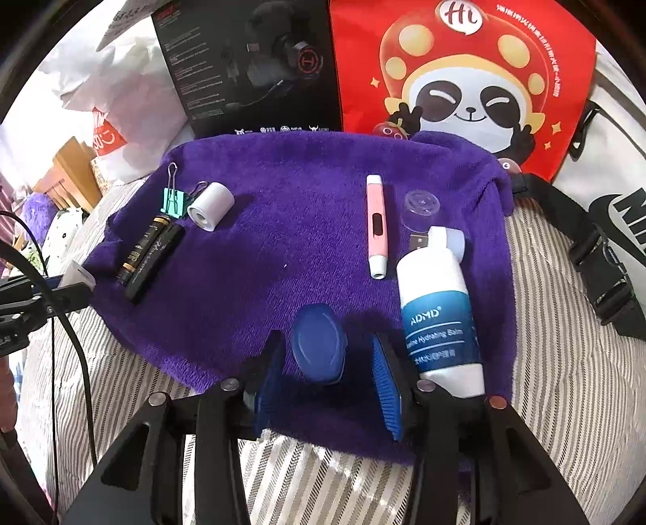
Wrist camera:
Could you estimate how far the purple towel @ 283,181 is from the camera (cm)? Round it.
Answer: Looks like 21 cm.
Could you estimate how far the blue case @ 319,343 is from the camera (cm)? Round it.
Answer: Looks like 10 cm.
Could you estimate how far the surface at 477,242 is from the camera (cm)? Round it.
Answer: Looks like 14 cm.
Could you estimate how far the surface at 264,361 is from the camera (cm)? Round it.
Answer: Looks like 9 cm.
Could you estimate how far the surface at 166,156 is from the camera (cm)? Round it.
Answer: Looks like 23 cm.
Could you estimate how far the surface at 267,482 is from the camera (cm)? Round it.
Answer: Looks like 10 cm.
